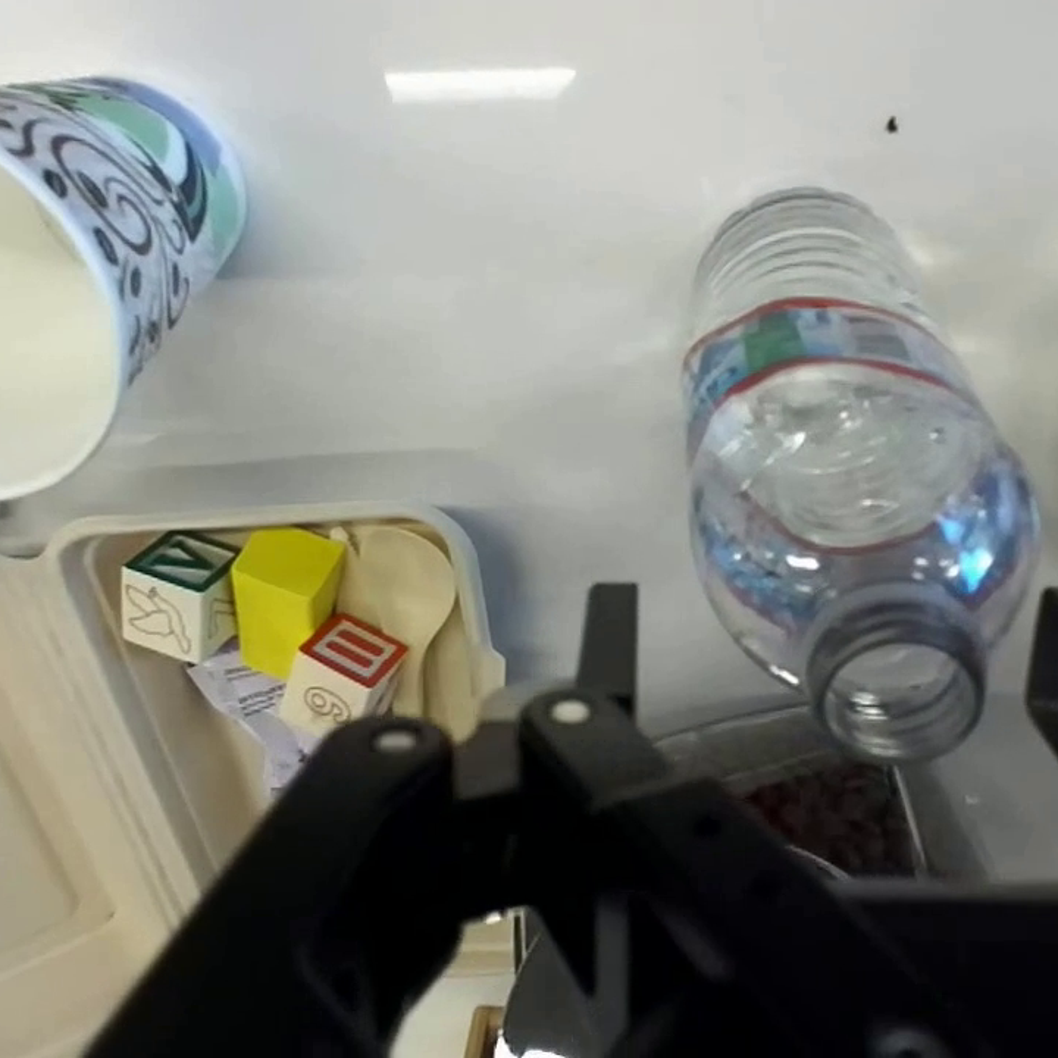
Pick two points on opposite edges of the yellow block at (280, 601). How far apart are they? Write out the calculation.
True span ≈ 3.2 cm
Endpoints: (233, 589), (331, 614)
Span in the image = sqrt((331 - 233)^2 + (614 - 589)^2) = 101 px
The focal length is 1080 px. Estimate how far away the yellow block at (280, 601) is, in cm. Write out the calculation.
Depth = focal length * true span / span in the image = 1080 * 3.2 / 101 = 34.2 cm
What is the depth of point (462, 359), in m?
0.337
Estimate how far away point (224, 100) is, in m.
0.300
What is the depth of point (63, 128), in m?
0.233
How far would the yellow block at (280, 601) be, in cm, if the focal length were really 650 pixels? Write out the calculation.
Depth = focal length * true span / span in the image = 650 * 3.2 / 101 = 20.6 cm
